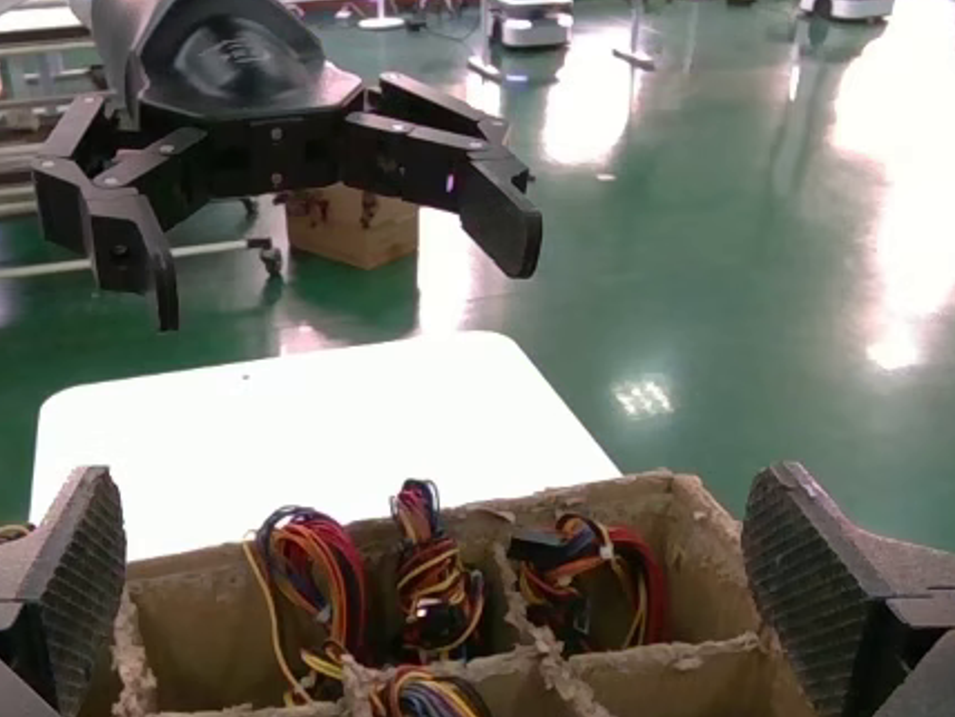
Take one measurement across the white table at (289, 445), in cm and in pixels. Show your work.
Physical size: about 57.8 cm
Edge pixels: (33, 483), (567, 405)
Apparent size = sqrt((567 - 33)^2 + (483 - 405)^2) = 540 px
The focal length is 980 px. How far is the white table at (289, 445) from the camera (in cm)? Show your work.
Distance = focal length * physical size / apparent size = 980 * 57.8 / 540 = 104.9 cm
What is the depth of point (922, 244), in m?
3.121
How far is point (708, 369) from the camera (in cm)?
255.2
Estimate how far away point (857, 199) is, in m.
3.440
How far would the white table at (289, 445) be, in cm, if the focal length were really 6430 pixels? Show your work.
Distance = focal length * physical size / apparent size = 6430 * 57.8 / 540 = 688.2 cm
